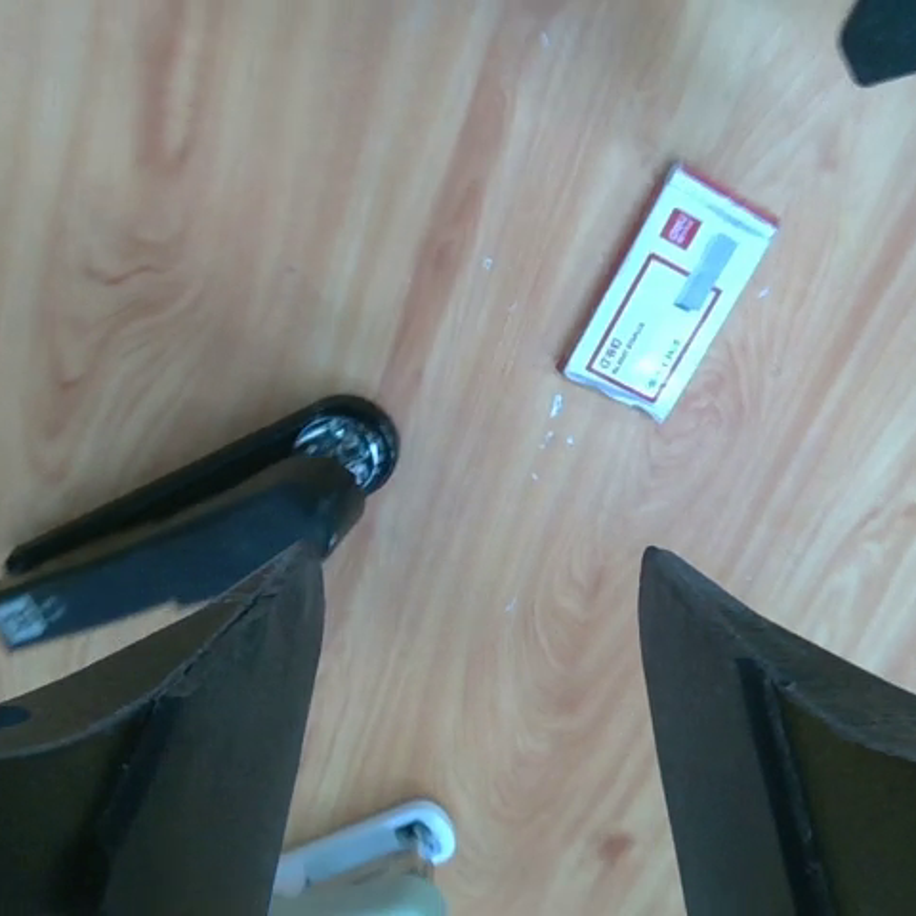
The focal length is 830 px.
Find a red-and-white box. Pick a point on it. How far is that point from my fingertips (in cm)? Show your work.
Where the fingertips would meet: at (478, 562), depth ≈ 14.9 cm
Red-and-white box: at (705, 237), depth ≈ 25.8 cm
Forward = object depth - fingertip depth = 25.8 - 14.9 = 10.9 cm
Right of the fingertips ≈ 7.0 cm
Down from the fingertips ≈ -8.9 cm
Distance = sqrt(forward^2 + right^2 + down^2) = sqrt(10.9^2 + 7.0^2 + (-8.9)^2) = 15.7 cm
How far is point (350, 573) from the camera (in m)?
0.310
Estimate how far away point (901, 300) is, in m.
0.276
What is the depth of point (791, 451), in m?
0.294
